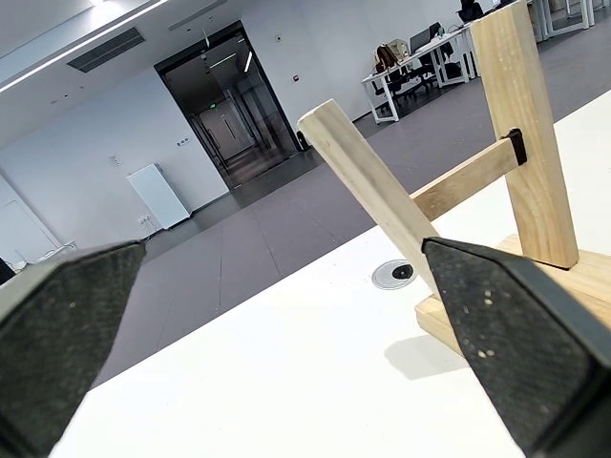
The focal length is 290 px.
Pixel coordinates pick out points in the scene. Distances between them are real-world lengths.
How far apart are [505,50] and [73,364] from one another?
0.31 meters

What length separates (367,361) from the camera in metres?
0.31

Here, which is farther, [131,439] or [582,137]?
[582,137]

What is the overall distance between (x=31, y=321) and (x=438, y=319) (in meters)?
0.29

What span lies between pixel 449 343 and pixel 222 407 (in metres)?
0.26

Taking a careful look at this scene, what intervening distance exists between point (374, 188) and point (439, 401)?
0.606 ft

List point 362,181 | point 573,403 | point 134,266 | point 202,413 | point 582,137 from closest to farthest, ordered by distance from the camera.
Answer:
point 573,403, point 134,266, point 362,181, point 202,413, point 582,137

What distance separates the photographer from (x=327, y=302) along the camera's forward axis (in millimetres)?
429

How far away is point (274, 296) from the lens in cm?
51.7

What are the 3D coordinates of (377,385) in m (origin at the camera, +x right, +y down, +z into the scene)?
(0.072, 0.138, 0.277)

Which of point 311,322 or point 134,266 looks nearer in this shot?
point 134,266

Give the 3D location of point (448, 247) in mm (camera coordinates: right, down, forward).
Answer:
(40, 2, 79)

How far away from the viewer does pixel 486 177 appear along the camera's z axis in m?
0.24

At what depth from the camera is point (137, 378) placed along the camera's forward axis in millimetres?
485

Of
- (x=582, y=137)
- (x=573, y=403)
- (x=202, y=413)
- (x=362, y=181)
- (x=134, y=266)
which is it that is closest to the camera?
(x=573, y=403)

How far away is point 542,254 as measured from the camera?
0.860 ft

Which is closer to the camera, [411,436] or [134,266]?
[134,266]

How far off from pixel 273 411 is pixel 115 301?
281 mm

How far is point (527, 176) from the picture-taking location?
247 mm

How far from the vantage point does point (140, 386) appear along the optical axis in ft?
1.51

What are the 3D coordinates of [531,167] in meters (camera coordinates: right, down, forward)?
(0.193, -0.062, 0.244)

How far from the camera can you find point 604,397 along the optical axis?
0.130 feet

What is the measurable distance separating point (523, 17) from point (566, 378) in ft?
0.89
